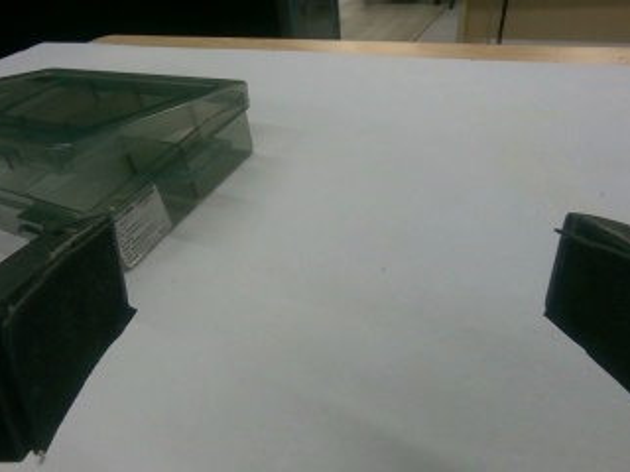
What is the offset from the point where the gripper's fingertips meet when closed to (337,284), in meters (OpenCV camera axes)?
(0.004, 0.013, 0.075)

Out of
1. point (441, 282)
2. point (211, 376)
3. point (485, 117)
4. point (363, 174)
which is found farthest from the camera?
point (485, 117)

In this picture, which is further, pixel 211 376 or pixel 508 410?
pixel 211 376

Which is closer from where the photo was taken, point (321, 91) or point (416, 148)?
point (416, 148)

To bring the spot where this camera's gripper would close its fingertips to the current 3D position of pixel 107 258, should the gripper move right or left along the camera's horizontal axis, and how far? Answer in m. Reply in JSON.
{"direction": "left", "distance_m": 0.046}

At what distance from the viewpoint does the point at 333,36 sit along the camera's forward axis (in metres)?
2.019

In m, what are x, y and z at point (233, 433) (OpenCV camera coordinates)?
(-0.027, 0.066, 0.141)

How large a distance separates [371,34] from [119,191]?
2.803 metres

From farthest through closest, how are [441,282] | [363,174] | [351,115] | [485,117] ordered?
[351,115] > [485,117] > [363,174] > [441,282]

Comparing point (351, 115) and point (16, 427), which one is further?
point (351, 115)

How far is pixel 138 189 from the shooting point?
0.206 meters

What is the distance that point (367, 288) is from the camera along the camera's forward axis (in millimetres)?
183

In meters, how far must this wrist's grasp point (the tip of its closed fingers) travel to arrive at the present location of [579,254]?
0.055

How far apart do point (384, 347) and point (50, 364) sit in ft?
0.384

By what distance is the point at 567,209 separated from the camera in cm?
20.3

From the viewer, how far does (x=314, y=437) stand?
0.448 ft

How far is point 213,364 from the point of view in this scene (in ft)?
0.533

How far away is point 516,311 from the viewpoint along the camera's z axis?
16.3 centimetres

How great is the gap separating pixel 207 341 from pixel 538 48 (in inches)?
16.49

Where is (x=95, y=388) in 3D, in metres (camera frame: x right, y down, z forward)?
(-0.084, 0.059, 0.161)

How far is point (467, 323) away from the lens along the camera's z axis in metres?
0.162

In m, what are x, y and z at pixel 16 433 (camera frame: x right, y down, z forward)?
(-0.043, 0.028, 0.059)

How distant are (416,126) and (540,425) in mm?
204

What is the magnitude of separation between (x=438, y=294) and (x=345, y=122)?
17.1 centimetres

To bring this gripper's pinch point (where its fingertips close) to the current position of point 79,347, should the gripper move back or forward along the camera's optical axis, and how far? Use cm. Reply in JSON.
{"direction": "back", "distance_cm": 4.0}

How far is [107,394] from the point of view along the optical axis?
0.158 meters

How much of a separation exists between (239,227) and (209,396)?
3.93 inches
